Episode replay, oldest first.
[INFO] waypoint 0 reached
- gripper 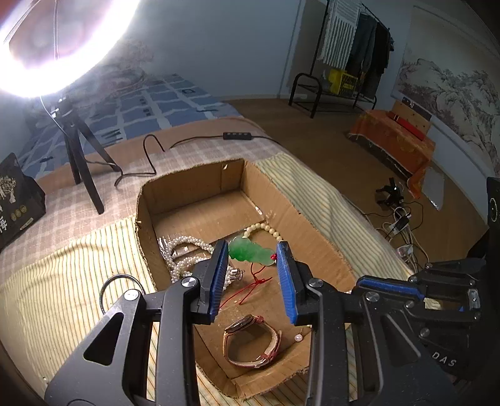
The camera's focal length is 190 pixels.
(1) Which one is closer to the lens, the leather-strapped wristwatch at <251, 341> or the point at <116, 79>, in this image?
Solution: the leather-strapped wristwatch at <251, 341>
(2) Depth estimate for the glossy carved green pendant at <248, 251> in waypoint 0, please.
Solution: approximately 0.120 m
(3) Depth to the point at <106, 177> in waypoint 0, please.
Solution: approximately 0.307 m
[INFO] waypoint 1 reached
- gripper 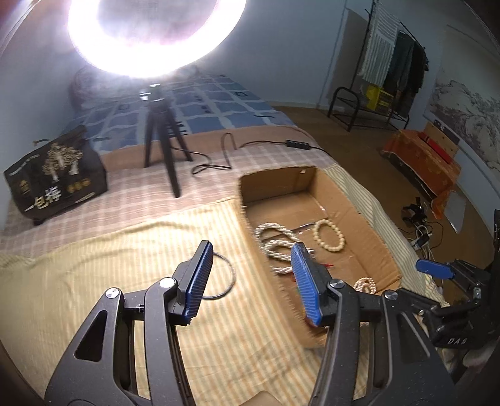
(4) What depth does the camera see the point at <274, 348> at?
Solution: approximately 0.181 m
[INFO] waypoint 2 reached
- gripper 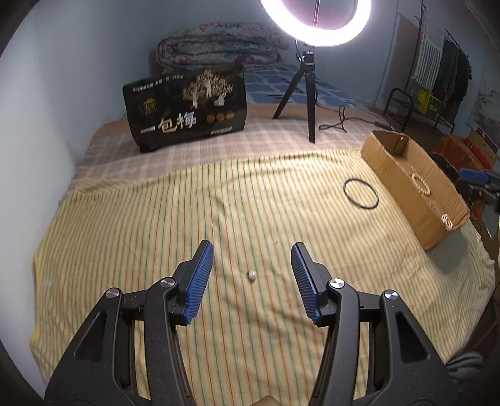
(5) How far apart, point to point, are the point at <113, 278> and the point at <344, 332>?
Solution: approximately 0.239 m
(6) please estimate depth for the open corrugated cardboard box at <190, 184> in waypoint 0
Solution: approximately 0.267 m
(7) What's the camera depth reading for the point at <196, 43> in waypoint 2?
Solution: approximately 0.746 m
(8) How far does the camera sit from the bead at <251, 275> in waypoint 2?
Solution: approximately 0.198 m
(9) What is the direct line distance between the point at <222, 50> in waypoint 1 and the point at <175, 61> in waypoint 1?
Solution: approximately 1.376 m
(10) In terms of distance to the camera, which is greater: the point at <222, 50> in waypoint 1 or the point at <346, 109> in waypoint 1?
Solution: the point at <346, 109> in waypoint 1
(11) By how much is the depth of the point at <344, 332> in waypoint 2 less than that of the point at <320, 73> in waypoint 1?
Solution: 1.577 m
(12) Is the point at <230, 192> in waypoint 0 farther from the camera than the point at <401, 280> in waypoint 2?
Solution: yep
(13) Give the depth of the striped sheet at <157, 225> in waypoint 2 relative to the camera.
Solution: approximately 0.230 m
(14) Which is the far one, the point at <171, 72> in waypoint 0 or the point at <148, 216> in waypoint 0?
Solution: the point at <171, 72> in waypoint 0
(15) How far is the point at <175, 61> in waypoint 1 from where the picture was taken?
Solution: approximately 0.221 m
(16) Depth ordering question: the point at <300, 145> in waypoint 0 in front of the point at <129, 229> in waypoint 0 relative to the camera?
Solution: nope
